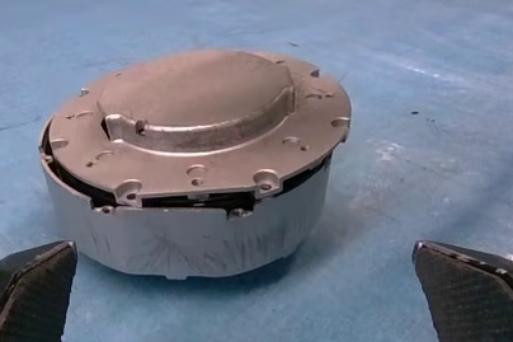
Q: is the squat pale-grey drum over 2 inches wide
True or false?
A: True
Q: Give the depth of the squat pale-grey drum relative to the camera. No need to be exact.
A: 6 inches
